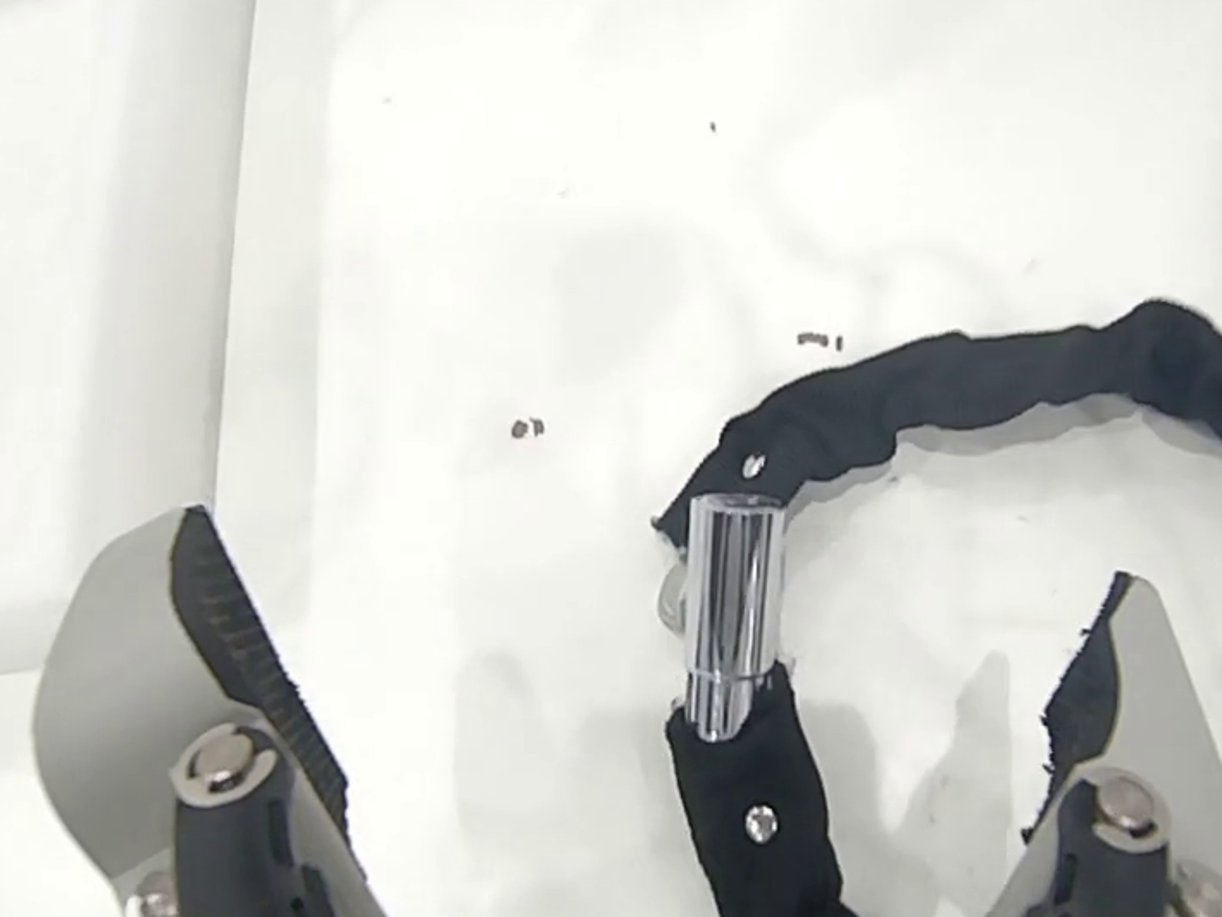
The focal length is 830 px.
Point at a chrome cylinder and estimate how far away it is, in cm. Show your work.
Location: (735, 547)
Endpoints: (723, 739), (739, 495)
Span in pixels = √((739 - 723)² + (739 - 495)²) = 245 px
Actual span ≈ 4.9 cm
Depth = focal length · actual span / span in pixels = 830 · 4.9 / 245 = 16.6 cm
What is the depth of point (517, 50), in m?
0.263
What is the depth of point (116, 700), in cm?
8.4
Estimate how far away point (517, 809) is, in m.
0.198
